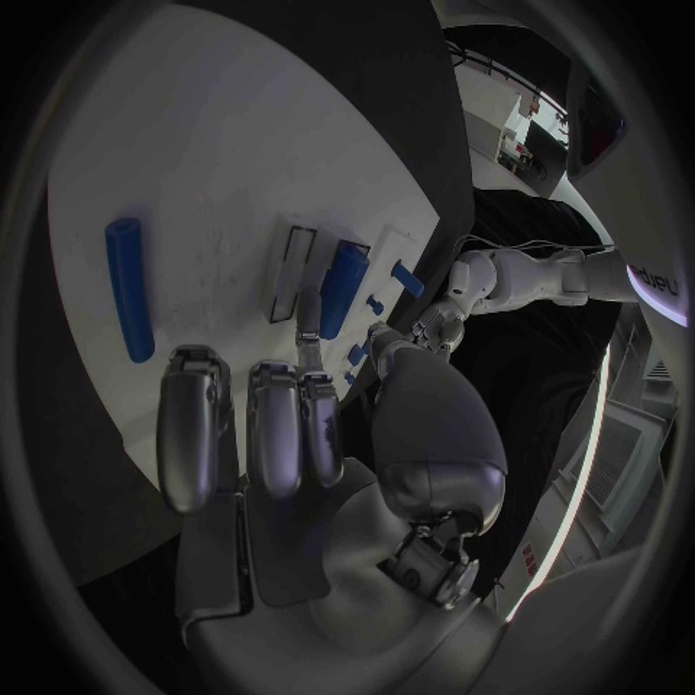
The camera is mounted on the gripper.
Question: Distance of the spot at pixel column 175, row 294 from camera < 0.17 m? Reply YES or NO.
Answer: YES

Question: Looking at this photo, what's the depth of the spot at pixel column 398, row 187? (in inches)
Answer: 6.2 in

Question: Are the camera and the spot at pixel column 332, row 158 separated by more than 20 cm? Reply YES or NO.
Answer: NO

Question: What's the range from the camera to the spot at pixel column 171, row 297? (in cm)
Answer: 7.3 cm

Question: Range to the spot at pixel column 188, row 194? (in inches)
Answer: 2.2 in

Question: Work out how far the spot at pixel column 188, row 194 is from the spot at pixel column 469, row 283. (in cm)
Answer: 47.6 cm

